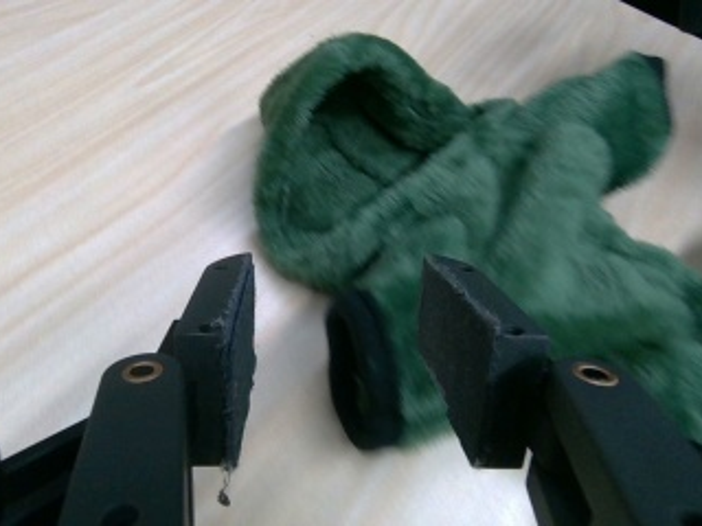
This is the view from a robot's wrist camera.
Figure out the length of the dark cuff at (365, 367).
A. 52 mm
B. 395 mm
C. 201 mm
D. 102 mm
A
Estimate the camera's range to the dark cuff at (365, 367).
A. 374 mm
B. 146 mm
C. 233 mm
B
